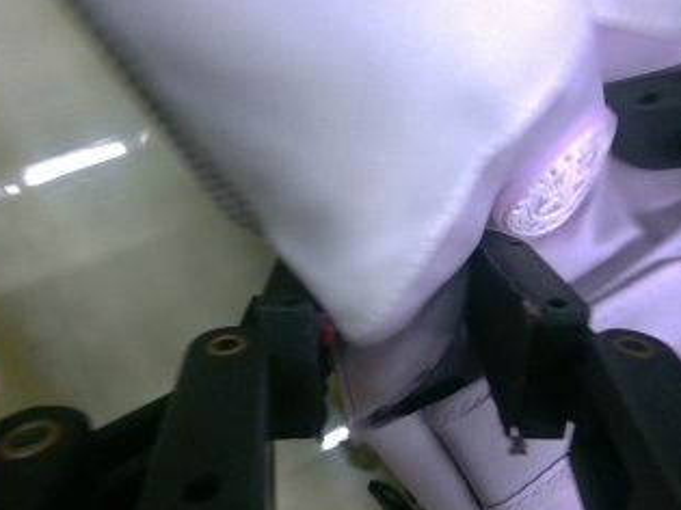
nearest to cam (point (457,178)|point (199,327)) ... point (457,178)
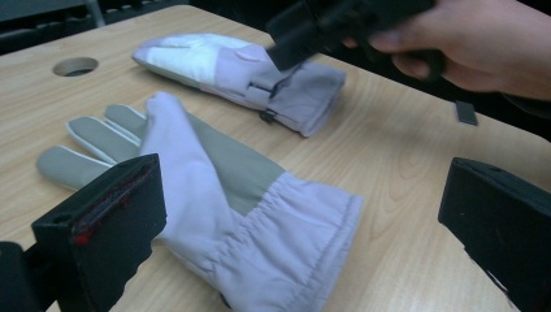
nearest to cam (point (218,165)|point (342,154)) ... point (218,165)
